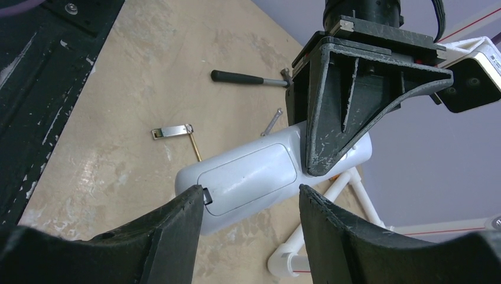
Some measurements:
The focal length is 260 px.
Query: Tell me the gap between the fingertips and the wrench at column 279, row 113. Reply in plain English.
Result: It measures 42.4 cm.
